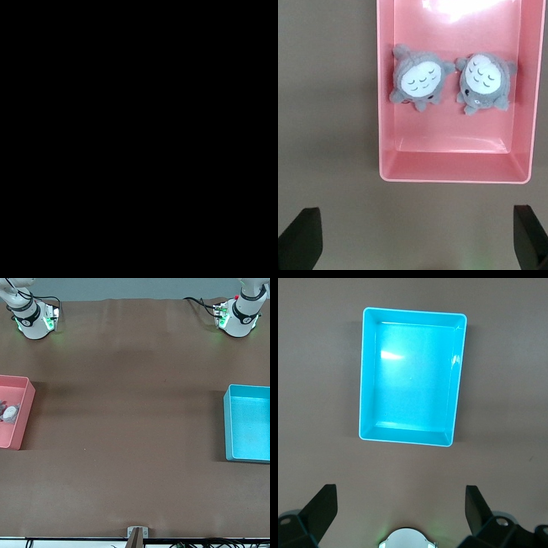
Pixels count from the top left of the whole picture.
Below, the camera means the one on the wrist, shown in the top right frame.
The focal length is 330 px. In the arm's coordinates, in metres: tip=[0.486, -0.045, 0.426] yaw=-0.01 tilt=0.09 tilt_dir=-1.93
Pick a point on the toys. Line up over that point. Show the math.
Toys: at (417, 77)
Going straight down, the gripper lands at: (436, 85)
Gap right in the image ≈ -0.029 m
Gap up in the image ≈ 0.014 m
Image right, in the arm's axes = (cos(yaw), sin(yaw)) = (cos(-0.01), sin(-0.01)) = (1.000, -0.010)
Image up, in the arm's axes = (-sin(yaw), cos(yaw)) = (0.010, 1.000)
Move = gap right · image right + gap up · image up = -0.029 · (1.000, -0.010) + 0.014 · (0.010, 1.000) = (-0.029, 0.014) m
New position = tip + move = (0.486, -0.045) + (-0.029, 0.014) = (0.457, -0.031) m
Length of the move = √((-0.029)² + 0.014²) = 0.032 m
Lined up before the move (within 0.02 m)? 0.032 ≥ 0.02, so no
